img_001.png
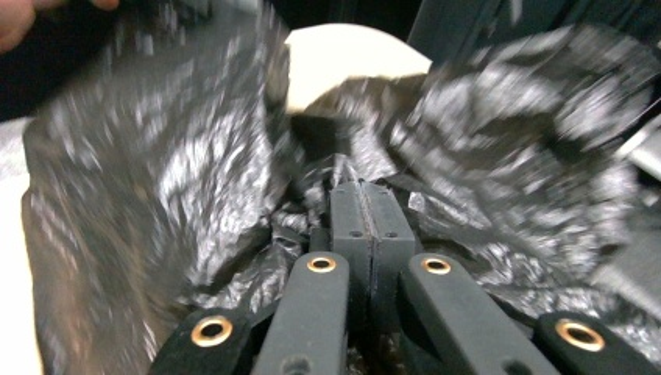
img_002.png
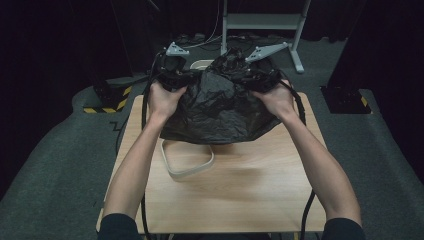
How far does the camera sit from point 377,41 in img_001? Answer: Approximately 221 millimetres
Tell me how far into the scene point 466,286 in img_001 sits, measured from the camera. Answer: Approximately 63 millimetres
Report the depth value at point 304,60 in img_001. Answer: Approximately 216 millimetres
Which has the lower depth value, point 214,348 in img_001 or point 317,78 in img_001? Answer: Point 214,348 in img_001
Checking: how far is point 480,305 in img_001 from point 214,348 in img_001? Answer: Approximately 44 millimetres
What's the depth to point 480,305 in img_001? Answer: Approximately 58 millimetres
